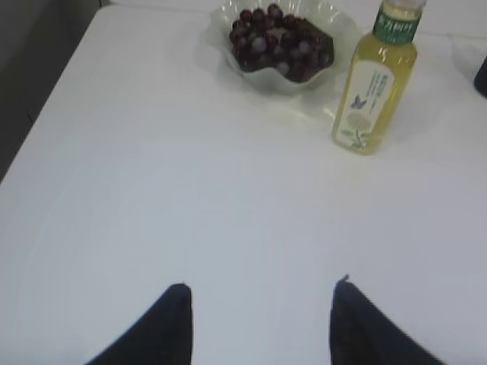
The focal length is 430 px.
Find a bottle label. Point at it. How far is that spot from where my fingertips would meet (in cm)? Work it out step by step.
Where the fingertips would meet: at (262, 312), depth ≈ 12.0 cm
Bottle label: at (371, 83), depth ≈ 42.9 cm
Forward = object depth − fingertip depth = 42.9 − 12.0 = 30.9 cm
Right of the fingertips ≈ 11.3 cm
Down from the fingertips ≈ -14.4 cm
Distance = √(forward² + right² + down²) = √(30.9² + 11.3² + (-14.4)²) = 35.9 cm
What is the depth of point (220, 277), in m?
0.400
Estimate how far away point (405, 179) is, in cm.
47.9
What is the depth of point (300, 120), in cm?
52.7
